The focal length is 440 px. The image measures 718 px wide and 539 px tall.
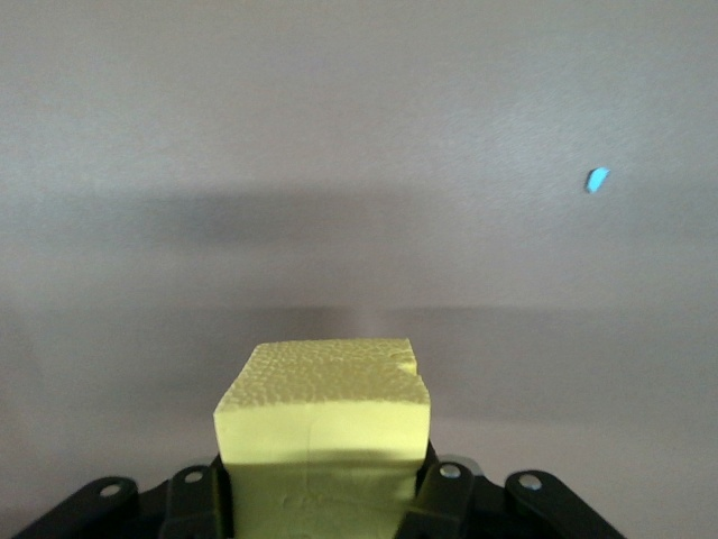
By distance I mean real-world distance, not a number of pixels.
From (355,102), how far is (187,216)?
0.11 m

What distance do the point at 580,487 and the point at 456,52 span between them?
0.831 ft

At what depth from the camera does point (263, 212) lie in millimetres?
237

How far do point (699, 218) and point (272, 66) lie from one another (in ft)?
0.76

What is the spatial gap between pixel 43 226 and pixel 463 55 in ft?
0.82

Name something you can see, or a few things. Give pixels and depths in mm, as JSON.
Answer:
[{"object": "yellow block", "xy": [323, 431], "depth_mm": 115}]

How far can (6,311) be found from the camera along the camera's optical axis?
260 millimetres

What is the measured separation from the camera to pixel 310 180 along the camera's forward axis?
0.23 m

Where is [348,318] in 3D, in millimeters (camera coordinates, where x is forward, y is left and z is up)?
(245, 7, -26)

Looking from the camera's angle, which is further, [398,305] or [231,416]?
[398,305]

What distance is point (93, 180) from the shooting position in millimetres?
241

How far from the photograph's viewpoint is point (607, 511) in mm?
255

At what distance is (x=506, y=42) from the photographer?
0.21 metres

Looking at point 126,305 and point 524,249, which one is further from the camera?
point 126,305

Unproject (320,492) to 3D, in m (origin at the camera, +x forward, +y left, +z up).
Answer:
(0.117, 0.011, -0.060)

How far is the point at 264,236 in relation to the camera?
0.24 metres

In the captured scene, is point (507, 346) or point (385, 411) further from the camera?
point (507, 346)

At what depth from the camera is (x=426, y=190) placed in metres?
0.23
